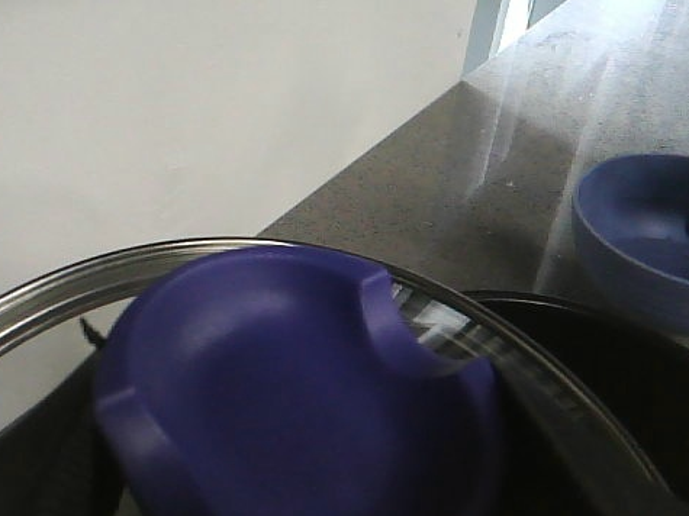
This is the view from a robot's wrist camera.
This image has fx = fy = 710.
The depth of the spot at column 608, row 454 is 8.9 centimeters.
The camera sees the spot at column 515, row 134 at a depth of 73.9 centimeters.
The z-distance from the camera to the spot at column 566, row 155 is 71.5 centimeters.
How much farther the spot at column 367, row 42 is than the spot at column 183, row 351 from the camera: 47.3 centimeters.
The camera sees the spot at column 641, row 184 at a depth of 52.6 centimeters.
